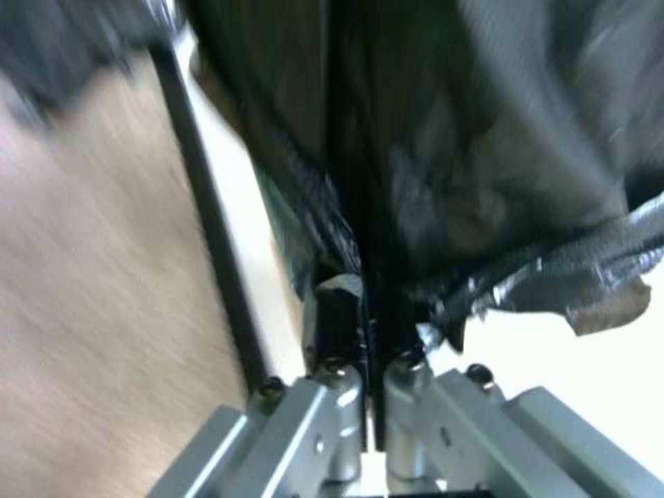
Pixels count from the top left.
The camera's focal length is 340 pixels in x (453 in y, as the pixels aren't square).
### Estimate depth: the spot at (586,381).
14.5in

